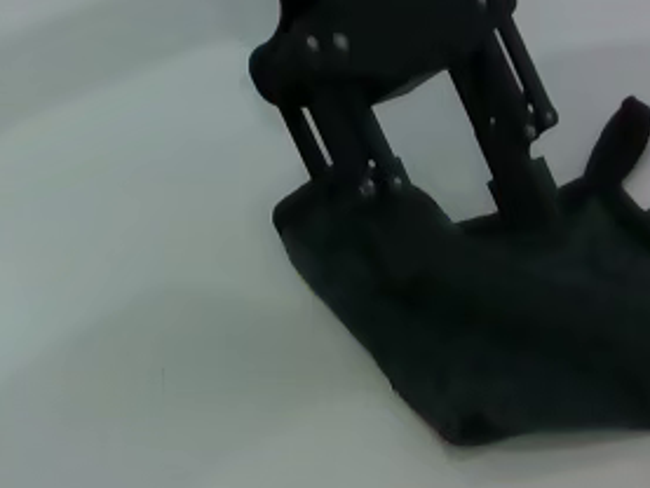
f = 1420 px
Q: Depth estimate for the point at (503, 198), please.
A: About 45.5 cm.
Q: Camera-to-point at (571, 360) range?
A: Its depth is about 40.2 cm.
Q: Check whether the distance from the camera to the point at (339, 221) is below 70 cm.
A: yep
